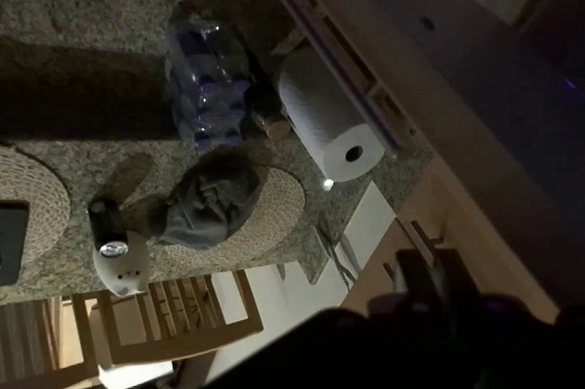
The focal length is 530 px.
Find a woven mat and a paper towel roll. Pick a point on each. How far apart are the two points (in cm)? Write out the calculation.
Woven mat: at (282, 203), depth ~ 135.6 cm
Paper towel roll: at (327, 110), depth ~ 107.7 cm
Offset in the image plane ~ 21.1 cm
Depth offset = 135.6 - 107.7 = 27.9 cm
Total distance = sqrt(offset in the image plane**2 + depth offset**2) = sqrt(21.1**2 + 27.9**2) = 35.0 cm
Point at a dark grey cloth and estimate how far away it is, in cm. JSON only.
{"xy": [207, 208], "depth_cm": 116.3}
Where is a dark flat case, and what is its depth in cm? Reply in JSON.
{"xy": [10, 250], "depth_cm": 106.7}
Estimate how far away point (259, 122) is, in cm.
103.1
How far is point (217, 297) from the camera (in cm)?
188.3
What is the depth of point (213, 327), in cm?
160.8
